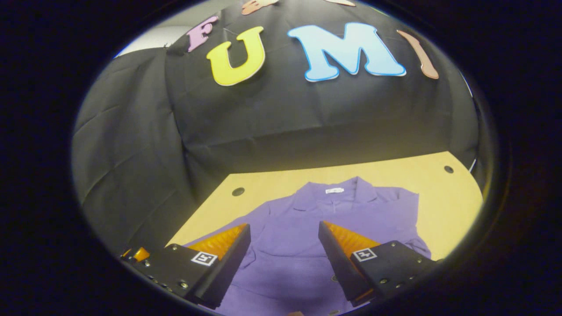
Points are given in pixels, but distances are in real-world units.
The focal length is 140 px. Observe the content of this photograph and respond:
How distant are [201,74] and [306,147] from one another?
640mm

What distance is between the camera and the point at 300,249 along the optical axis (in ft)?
0.776

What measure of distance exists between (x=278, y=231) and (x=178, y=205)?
2.588 feet

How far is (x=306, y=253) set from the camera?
222 millimetres

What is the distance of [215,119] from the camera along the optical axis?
58.0cm

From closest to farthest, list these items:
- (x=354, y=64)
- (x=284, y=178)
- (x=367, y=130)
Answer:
1. (x=354, y=64)
2. (x=367, y=130)
3. (x=284, y=178)

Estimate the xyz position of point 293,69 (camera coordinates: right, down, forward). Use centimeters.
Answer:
(3.9, -35.3, 38.0)

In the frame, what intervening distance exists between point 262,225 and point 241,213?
0.104 metres

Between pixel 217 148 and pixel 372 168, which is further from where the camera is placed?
pixel 217 148

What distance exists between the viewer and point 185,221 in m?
0.712

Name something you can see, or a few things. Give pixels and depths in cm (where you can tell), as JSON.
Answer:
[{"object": "garment", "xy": [308, 220], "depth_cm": 31.7}, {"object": "table", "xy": [443, 197]}]

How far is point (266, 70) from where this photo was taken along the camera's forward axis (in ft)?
1.333

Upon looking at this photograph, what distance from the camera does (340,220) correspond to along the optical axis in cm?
28.0

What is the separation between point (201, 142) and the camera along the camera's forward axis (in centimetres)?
69.1

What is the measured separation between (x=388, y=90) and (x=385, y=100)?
47 mm

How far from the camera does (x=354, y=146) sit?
1.471 ft

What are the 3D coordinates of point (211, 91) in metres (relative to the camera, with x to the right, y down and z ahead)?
(-0.320, -0.364, 0.506)
